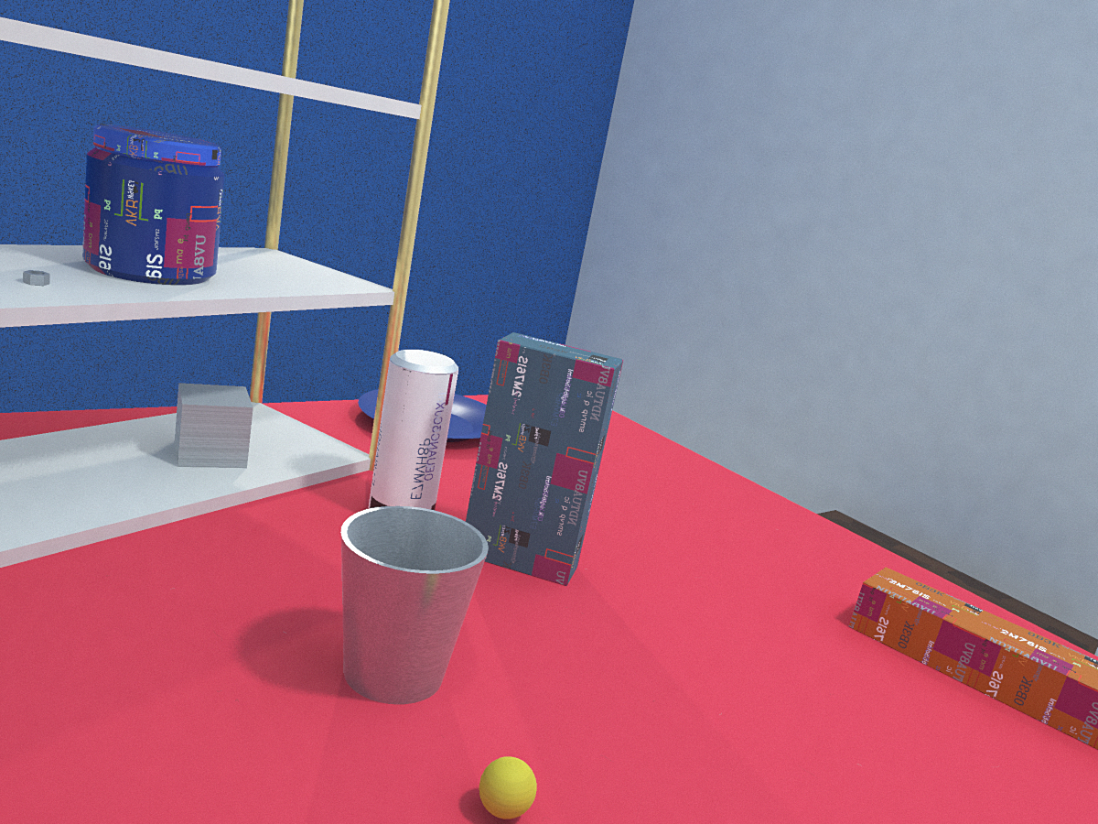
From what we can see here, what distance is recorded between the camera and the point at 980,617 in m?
0.665

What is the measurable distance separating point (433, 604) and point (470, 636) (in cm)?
11.4

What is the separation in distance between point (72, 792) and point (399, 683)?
0.162 m

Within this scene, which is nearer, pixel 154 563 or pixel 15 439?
pixel 154 563

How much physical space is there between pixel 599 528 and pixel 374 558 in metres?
0.294

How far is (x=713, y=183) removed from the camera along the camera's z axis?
351.8cm

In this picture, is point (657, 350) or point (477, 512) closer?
point (477, 512)

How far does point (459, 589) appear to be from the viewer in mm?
484

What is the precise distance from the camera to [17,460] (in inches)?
26.57

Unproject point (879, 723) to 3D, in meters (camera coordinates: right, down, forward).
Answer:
(0.211, 0.199, 0.578)

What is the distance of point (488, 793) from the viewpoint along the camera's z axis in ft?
1.396

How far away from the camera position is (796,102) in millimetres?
3247

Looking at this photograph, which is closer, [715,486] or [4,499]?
[4,499]

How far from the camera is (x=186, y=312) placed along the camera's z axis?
60.6 centimetres

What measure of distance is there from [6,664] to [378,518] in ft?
0.669

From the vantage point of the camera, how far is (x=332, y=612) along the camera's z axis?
0.579 metres

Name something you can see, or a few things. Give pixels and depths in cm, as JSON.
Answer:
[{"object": "can", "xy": [414, 429], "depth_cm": 68.6}, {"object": "jar", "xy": [152, 206], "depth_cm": 60.8}]

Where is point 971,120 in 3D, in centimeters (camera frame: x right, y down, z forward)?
(132.4, -91.4, 283.7)
